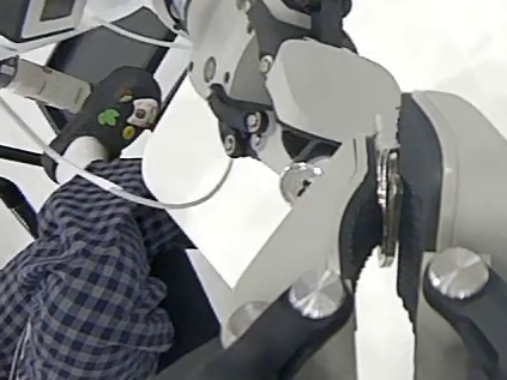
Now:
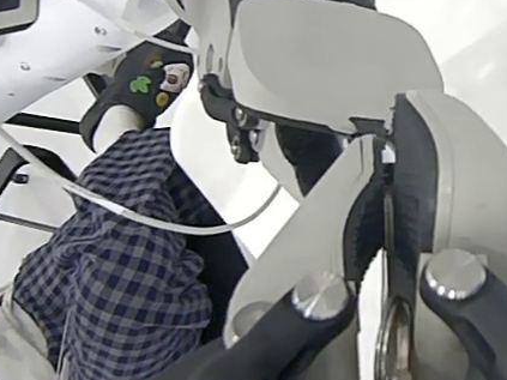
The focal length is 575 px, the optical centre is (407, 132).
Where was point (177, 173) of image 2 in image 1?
[144, 202]
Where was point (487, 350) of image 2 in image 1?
on the gripper
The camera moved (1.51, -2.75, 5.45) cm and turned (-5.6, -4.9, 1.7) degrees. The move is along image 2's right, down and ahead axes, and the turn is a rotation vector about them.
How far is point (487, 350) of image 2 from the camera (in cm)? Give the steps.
Match in image 1: it moves with the camera, so can't triangulate
Estimated depth ≈ 7.3 cm
